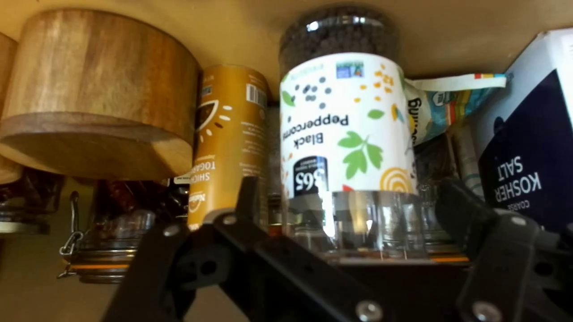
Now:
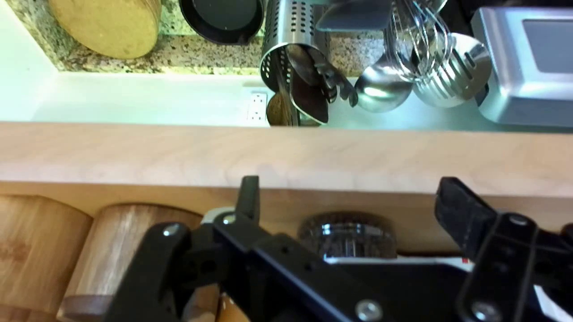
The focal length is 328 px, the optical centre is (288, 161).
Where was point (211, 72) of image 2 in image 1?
out of view
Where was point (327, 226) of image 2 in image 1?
[312, 26]
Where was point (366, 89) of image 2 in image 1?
out of view
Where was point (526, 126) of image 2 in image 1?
out of view
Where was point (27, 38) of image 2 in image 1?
out of view
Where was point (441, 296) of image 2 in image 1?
on the gripper
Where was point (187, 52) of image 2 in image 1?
out of view
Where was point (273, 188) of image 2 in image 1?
out of view
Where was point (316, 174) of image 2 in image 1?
out of view
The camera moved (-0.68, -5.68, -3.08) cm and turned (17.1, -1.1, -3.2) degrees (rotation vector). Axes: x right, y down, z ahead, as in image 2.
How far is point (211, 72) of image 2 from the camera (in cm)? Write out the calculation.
Same point in image 1: out of view, so can't triangulate
Depth ~ 65.7 cm
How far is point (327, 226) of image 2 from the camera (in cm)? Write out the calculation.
Same point in image 1: (312, 26)
Lens distortion: small
Without the rotation = (312, 26) rotated by (-17.1, 1.1, 3.2) degrees = (321, 132)
Parallax in y = 132 - 226 = -94 px
Pixels from centre = 132 - 161 = -29 px
Depth = (focal length * move down - pixels from centre * move ahead) / parallax = (328 * (-5.68) - (-29) * (-3.08)) / (-94) = (-1863.04 - 89.32) / (-94) = -1952.36 / (-94) = 20.8 cm
